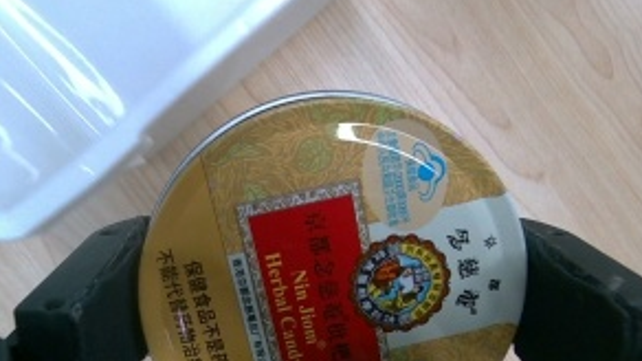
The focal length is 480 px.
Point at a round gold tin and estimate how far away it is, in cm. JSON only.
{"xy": [330, 271], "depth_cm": 7.5}
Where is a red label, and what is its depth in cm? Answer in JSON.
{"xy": [306, 236], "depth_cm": 7.4}
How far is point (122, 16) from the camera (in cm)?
22.3
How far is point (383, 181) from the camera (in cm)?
7.3
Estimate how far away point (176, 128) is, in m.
0.231
